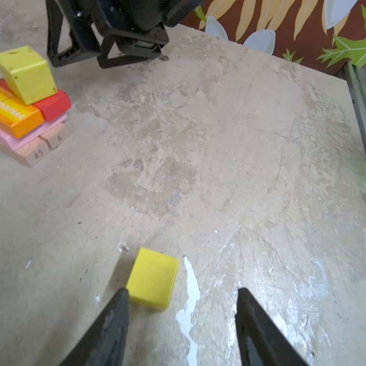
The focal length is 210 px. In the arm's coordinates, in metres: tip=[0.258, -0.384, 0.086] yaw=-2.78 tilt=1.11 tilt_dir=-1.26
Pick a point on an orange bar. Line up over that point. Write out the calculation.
Orange bar: at (5, 108)
Going straight down, the gripper lands at: (169, 320)
Error right in the image ≈ -0.148 m
Error up in the image ≈ 0.139 m
Image right, in the arm's axes = (cos(yaw), sin(yaw)) = (cos(-2.78), sin(-2.78)) = (-0.935, -0.354)
Image up, in the arm's axes = (-sin(yaw), cos(yaw)) = (0.354, -0.935)
Move = error right · image right + error up · image up = -0.148 · (-0.935, -0.354) + 0.139 · (0.354, -0.935) = (0.188, -0.078) m
Goal = tip + move = (0.258, -0.384) + (0.188, -0.078) = (0.446, -0.462) m
Length of the move = √(0.188² + (-0.078)²) = 0.204 m
Lined up before moving (within 0.02 m)? 0.204 ≥ 0.02, so no
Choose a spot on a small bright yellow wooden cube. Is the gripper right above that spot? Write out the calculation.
Small bright yellow wooden cube: at (152, 278)
Going straight down, the gripper lands at: (169, 320)
Error right in the image ≈ -0.014 m
Error up in the image ≈ 0.020 m
Image right, in the arm's axes = (cos(yaw), sin(yaw)) = (cos(-2.78), sin(-2.78)) = (-0.935, -0.354)
Image up, in the arm's axes = (-sin(yaw), cos(yaw)) = (0.354, -0.935)
Move = error right · image right + error up · image up = -0.014 · (-0.935, -0.354) + 0.020 · (0.354, -0.935) = (0.020, -0.014) m
Goal = tip + move = (0.258, -0.384) + (0.020, -0.014) = (0.278, -0.398) m
Length of the move = √(0.020² + (-0.014)²) = 0.024 m
Lined up (within 0.02 m)? 0.024 ≥ 0.02, so no
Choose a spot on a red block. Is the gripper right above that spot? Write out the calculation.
Red block: at (53, 104)
Going straight down, the gripper lands at: (169, 320)
Error right in the image ≈ -0.116 m
Error up in the image ≈ 0.156 m
Image right, in the arm's axes = (cos(yaw), sin(yaw)) = (cos(-2.78), sin(-2.78)) = (-0.935, -0.354)
Image up, in the arm's axes = (-sin(yaw), cos(yaw)) = (0.354, -0.935)
Move = error right · image right + error up · image up = -0.116 · (-0.935, -0.354) + 0.156 · (0.354, -0.935) = (0.164, -0.105) m
Goal = tip + move = (0.258, -0.384) + (0.164, -0.105) = (0.422, -0.489) m
Length of the move = √(0.164² + (-0.105)²) = 0.195 m
Lined up (within 0.02 m)? 0.195 ≥ 0.02, so no
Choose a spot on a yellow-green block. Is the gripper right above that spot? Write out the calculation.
Yellow-green block: at (25, 73)
Going straight down, the gripper lands at: (169, 320)
Error right in the image ≈ -0.126 m
Error up in the image ≈ 0.151 m
Image right, in the arm's axes = (cos(yaw), sin(yaw)) = (cos(-2.78), sin(-2.78)) = (-0.935, -0.354)
Image up, in the arm's axes = (-sin(yaw), cos(yaw)) = (0.354, -0.935)
Move = error right · image right + error up · image up = -0.126 · (-0.935, -0.354) + 0.151 · (0.354, -0.935) = (0.171, -0.097) m
Goal = tip + move = (0.258, -0.384) + (0.171, -0.097) = (0.429, -0.481) m
Length of the move = √(0.171² + (-0.097)²) = 0.197 m
Lined up (within 0.02 m)? 0.197 ≥ 0.02, so no
